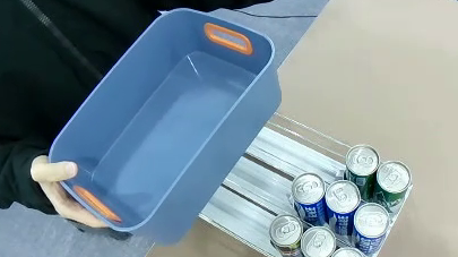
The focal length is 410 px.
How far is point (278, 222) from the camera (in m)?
0.607
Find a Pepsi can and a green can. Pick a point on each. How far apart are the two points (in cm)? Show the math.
Pepsi can: at (307, 188), depth ≈ 60.2 cm
Green can: at (392, 174), depth ≈ 58.3 cm
Gap across the image ≈ 12.8 cm
Depth gap = 60.2 - 58.3 = 1.9 cm
Straight-line distance = √(gap across the image² + depth gap²) = √(12.8² + 1.9²) = 12.9 cm
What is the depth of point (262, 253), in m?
0.717
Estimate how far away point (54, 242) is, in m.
1.816
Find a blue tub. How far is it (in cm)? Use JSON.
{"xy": [154, 140], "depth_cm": 56.6}
